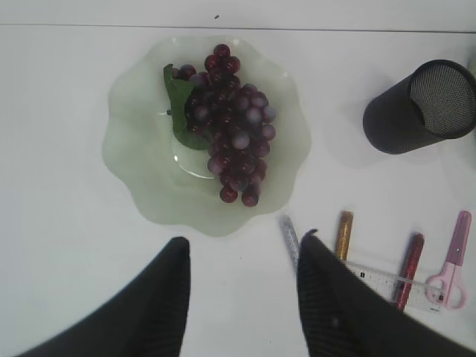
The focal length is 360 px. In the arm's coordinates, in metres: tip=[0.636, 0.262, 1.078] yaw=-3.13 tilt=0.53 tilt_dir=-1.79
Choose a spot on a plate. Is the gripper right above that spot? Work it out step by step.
Plate: at (174, 191)
Where the gripper would land: (207, 234)
Gap right in the picture ~ -0.036 m
Gap up in the picture ~ 0.045 m
Picture right, in the arm's axes = (cos(yaw), sin(yaw)) = (cos(-3.13), sin(-3.13)) = (-1.000, -0.012)
Picture up, in the arm's axes = (-sin(yaw), cos(yaw)) = (0.012, -1.000)
Move = gap right * picture right + gap up * picture up = -0.036 * (-1.000, -0.012) + 0.045 * (0.012, -1.000) = (0.037, -0.045) m
New position = tip + move = (0.636, 0.262) + (0.037, -0.045) = (0.673, 0.217) m
Length of the move = sqrt(0.037**2 + (-0.045)**2) = 0.058 m
Lined up (within 0.02 m)? 0.058 >= 0.02, so no
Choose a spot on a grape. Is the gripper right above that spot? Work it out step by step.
Grape: at (240, 140)
Where the gripper would land: (207, 234)
Gap right in the picture ~ 0.029 m
Gap up in the picture ~ 0.091 m
Picture right, in the arm's axes = (cos(yaw), sin(yaw)) = (cos(-3.13), sin(-3.13)) = (-1.000, -0.012)
Picture up, in the arm's axes = (-sin(yaw), cos(yaw)) = (0.012, -1.000)
Move = gap right * picture right + gap up * picture up = 0.029 * (-1.000, -0.012) + 0.091 * (0.012, -1.000) = (-0.028, -0.091) m
New position = tip + move = (0.636, 0.262) + (-0.028, -0.091) = (0.608, 0.171) m
Length of the move = sqrt((-0.028)**2 + (-0.091)**2) = 0.095 m
Lined up (within 0.02 m)? 0.095 >= 0.02, so no
